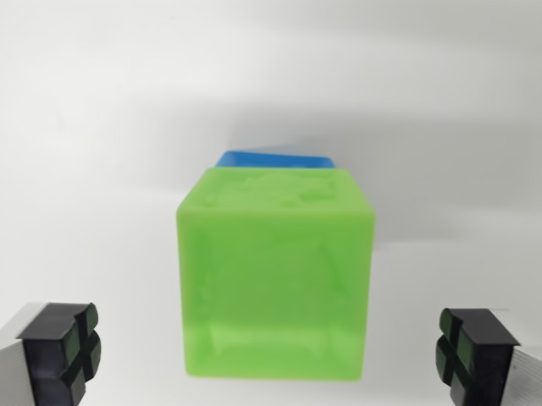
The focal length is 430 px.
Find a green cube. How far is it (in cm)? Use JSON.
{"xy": [275, 241], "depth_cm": 11.8}
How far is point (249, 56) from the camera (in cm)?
20.0
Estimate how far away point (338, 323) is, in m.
0.125
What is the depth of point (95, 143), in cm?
21.3
